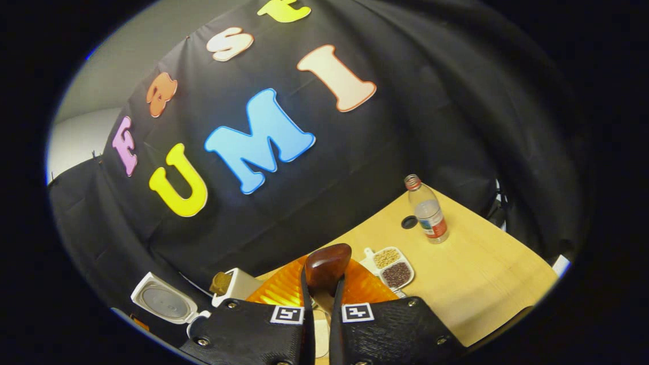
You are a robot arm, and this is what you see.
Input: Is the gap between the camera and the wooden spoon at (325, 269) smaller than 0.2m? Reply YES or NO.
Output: YES
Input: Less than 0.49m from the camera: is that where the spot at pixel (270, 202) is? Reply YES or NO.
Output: NO
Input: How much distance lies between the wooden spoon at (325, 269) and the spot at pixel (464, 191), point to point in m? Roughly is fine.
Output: ~0.75m
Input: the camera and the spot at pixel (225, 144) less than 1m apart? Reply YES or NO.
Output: YES
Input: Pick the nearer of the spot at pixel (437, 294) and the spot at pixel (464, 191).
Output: The spot at pixel (437, 294)
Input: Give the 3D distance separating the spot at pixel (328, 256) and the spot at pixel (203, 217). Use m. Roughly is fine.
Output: ~0.78m
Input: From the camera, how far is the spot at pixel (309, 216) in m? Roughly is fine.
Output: ~0.70m
